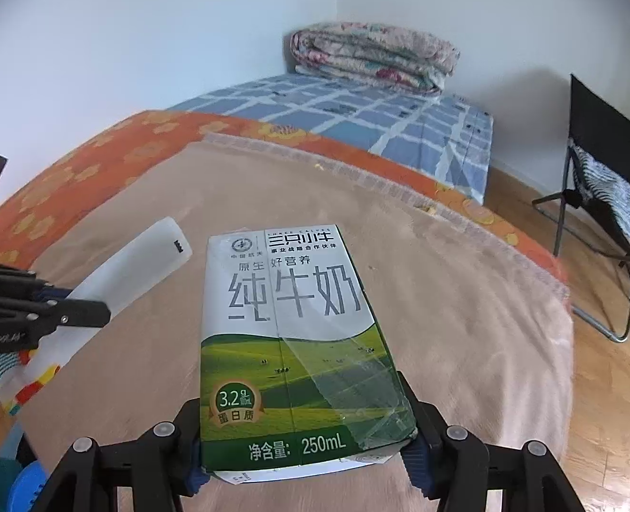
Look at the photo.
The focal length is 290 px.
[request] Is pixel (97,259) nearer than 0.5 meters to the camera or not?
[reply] Yep
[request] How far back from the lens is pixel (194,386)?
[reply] 19.9 centimeters
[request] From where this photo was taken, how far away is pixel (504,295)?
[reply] 29.1 centimeters
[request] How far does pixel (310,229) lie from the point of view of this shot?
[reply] 14.2 centimeters
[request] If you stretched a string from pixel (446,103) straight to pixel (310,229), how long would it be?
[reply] 137.7 centimeters
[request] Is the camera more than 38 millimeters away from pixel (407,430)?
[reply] Yep
